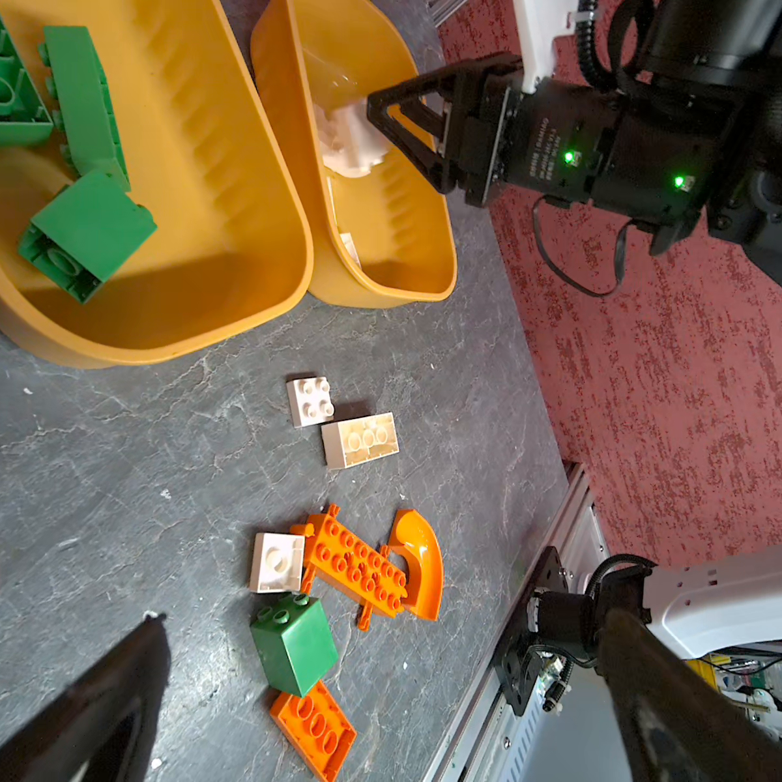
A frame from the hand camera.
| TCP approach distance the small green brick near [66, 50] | 0.195m. |
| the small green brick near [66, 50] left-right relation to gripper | Left. |
